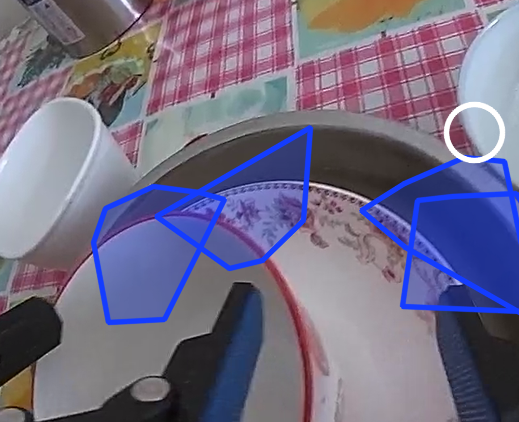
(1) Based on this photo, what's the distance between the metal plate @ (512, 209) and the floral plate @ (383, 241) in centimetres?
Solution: 4.8 centimeters
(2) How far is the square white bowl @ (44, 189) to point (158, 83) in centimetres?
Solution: 12.1 centimeters
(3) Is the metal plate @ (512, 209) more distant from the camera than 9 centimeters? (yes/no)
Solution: yes
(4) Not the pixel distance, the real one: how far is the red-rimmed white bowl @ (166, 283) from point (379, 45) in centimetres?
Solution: 20.1 centimeters
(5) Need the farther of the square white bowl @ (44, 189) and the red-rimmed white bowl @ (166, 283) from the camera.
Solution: the square white bowl
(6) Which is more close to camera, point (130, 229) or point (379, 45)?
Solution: point (130, 229)
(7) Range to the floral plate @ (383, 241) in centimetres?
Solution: 17.3 centimeters
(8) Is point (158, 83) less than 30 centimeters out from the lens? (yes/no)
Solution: no
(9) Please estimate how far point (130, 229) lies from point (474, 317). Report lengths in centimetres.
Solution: 11.6 centimeters
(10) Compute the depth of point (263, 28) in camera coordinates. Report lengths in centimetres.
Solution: 34.3 centimeters
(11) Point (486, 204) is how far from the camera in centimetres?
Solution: 14.8 centimeters
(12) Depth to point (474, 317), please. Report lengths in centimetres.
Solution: 9.5 centimeters
